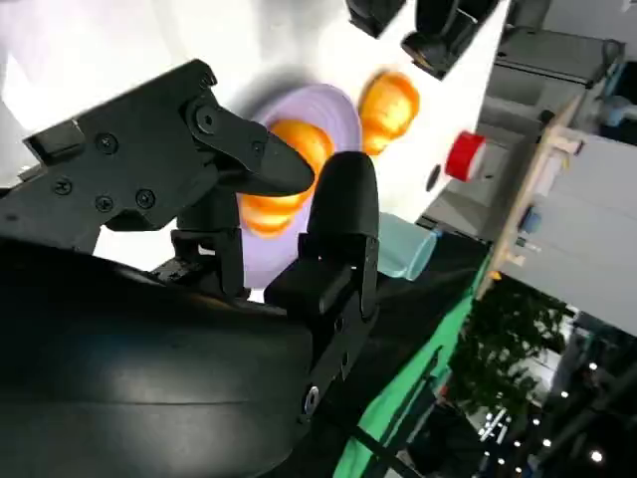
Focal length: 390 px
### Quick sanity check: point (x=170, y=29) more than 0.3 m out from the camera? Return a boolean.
False

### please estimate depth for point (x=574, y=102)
Roughly 1.669 m.

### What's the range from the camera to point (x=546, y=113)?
Roughly 1.756 m.

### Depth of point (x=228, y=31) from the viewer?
Roughly 0.248 m.

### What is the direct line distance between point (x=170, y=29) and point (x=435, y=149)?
Roughly 0.561 m.

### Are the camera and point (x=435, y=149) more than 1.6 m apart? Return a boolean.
False

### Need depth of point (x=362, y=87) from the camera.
Roughly 0.410 m.

